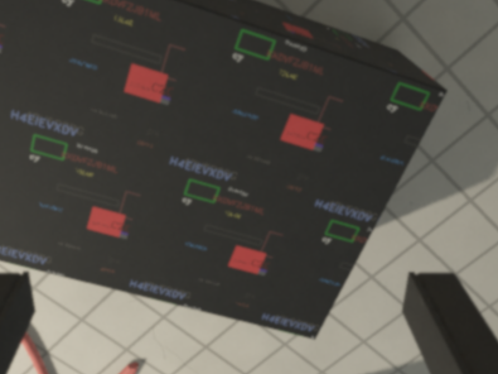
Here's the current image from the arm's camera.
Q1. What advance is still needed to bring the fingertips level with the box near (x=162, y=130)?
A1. About 0.077 meters.

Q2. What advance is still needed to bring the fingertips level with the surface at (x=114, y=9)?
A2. About 0.075 meters.

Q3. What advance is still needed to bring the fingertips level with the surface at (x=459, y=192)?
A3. About 0.140 meters.

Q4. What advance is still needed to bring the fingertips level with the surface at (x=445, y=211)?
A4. About 0.140 meters.

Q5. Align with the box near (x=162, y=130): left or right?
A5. Left.

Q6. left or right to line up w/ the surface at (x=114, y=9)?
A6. Left.

